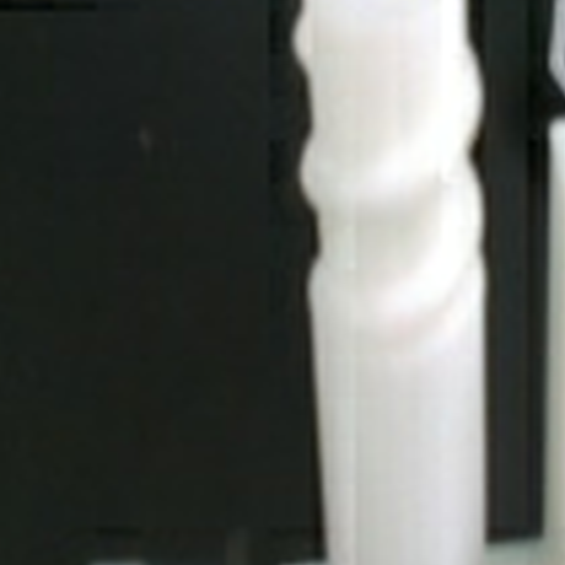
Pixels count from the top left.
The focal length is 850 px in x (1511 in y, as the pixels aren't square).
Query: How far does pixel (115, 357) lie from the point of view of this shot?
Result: about 21 centimeters
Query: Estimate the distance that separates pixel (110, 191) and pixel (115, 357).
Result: about 3 centimeters
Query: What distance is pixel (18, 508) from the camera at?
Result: about 20 centimeters
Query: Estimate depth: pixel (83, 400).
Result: about 20 centimeters
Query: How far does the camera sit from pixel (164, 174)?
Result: about 22 centimeters
